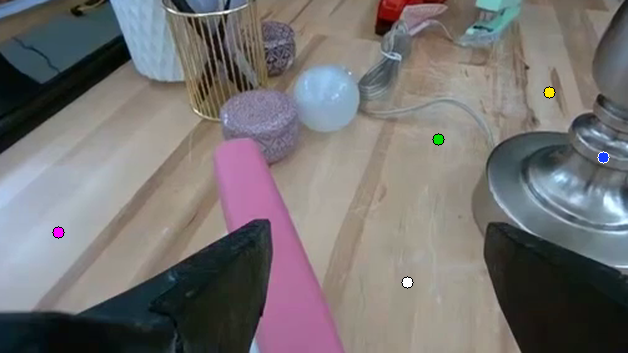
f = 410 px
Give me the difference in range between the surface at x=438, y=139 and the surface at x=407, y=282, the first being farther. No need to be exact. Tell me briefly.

Approximately 103 mm.

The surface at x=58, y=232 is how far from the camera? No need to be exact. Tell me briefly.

Roughly 297 mm.

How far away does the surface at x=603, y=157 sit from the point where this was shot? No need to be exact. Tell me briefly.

Estimated at 227 mm.

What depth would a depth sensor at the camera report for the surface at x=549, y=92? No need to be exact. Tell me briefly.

About 414 mm from the camera.

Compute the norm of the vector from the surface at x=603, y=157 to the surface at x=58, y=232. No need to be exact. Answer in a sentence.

They're about 364 mm apart.

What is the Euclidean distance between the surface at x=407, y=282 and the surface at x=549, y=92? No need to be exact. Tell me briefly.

Just about 291 mm.

